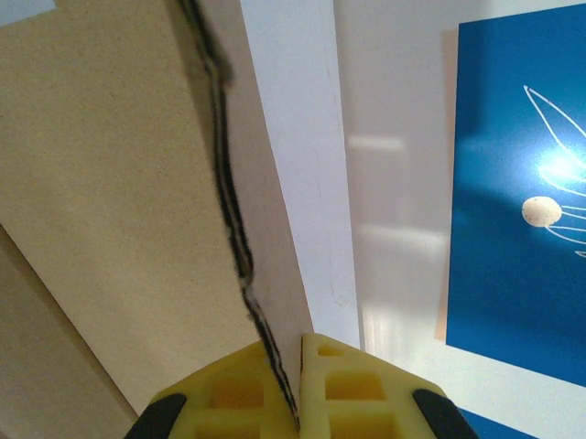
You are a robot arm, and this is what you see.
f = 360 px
I want to know how far the spot at (516, 74) is from the spot at (438, 242). Give it in centimeters. Just the number.
Answer: 20.8
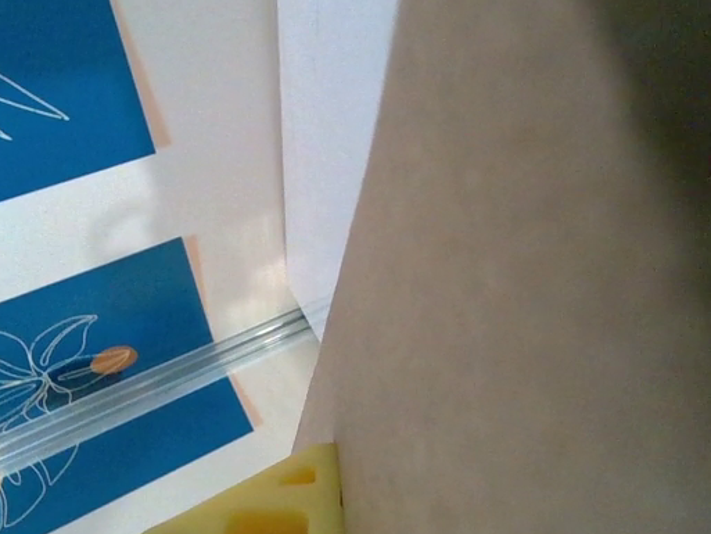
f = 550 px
I want to know how far the spot at (262, 3) is from the spot at (2, 201). Give it in centimeters. Just the number.
Answer: 28.5
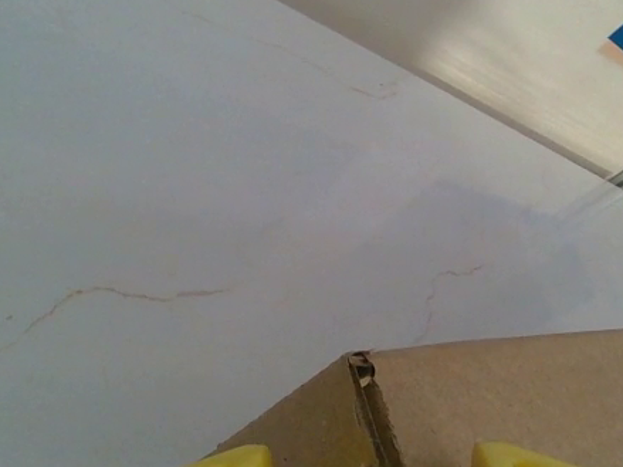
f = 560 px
I want to know how far the spot at (278, 163) is from the spot at (609, 47). Give it in centimeters. Just the number.
Answer: 43.0
